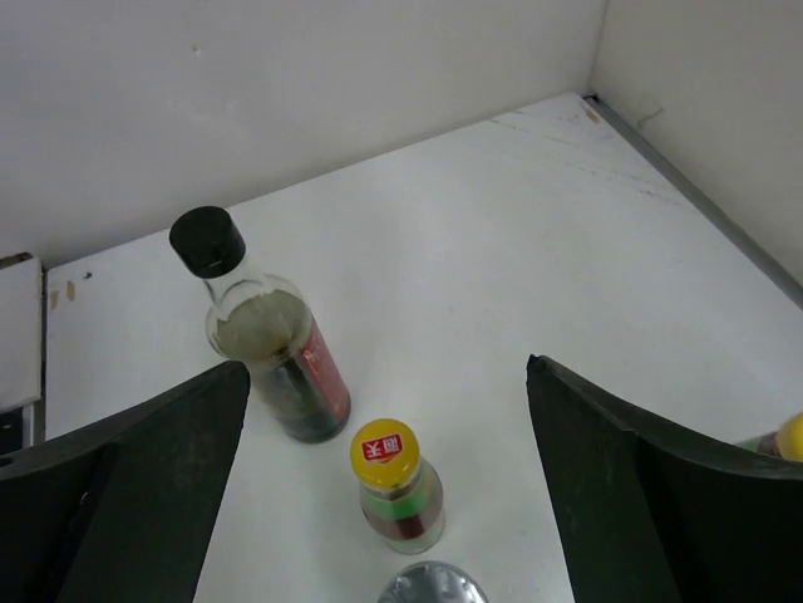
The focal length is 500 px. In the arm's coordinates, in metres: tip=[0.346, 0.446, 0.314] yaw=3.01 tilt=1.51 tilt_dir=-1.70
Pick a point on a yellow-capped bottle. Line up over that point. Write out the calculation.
Yellow-capped bottle: pixel (400, 483)
Going straight down, the gripper lands at: (405, 473)
Gap right in the picture ≈ -0.001 m
Gap up in the picture ≈ -0.004 m
Picture right, in the arm's axes = (cos(yaw), sin(yaw)) = (cos(3.01), sin(3.01)) = (-0.991, 0.131)
Picture up, in the arm's axes = (-sin(yaw), cos(yaw)) = (-0.131, -0.991)
Move = gap right · picture right + gap up · picture up = -0.001 · (-0.991, 0.131) + (-0.004) · (-0.131, -0.991) = (0.002, 0.004) m
Goal = tip + move = (0.346, 0.446) + (0.002, 0.004) = (0.348, 0.450) m
Distance to move = √(0.002² + 0.004²) = 0.004 m
Lined up to begin with (within 0.02 m)? 0.004 < 0.02, so yes
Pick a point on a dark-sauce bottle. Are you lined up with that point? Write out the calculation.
Dark-sauce bottle: pixel (271, 358)
Going straight down, the gripper lands at: (405, 473)
Gap right in the picture ≈ -0.081 m
Gap up in the picture ≈ 0.078 m
Picture right, in the arm's axes = (cos(yaw), sin(yaw)) = (cos(3.01), sin(3.01)) = (-0.991, 0.131)
Picture up, in the arm's axes = (-sin(yaw), cos(yaw)) = (-0.131, -0.991)
Move = gap right · picture right + gap up · picture up = -0.081 · (-0.991, 0.131) + 0.078 · (-0.131, -0.991) = (0.070, -0.088) m
Goal = tip + move = (0.346, 0.446) + (0.070, -0.088) = (0.416, 0.358) m
Distance to move = √(0.070² + (-0.088)²) = 0.112 m
Lined up (within 0.02 m)? 0.112 ≥ 0.02, so no
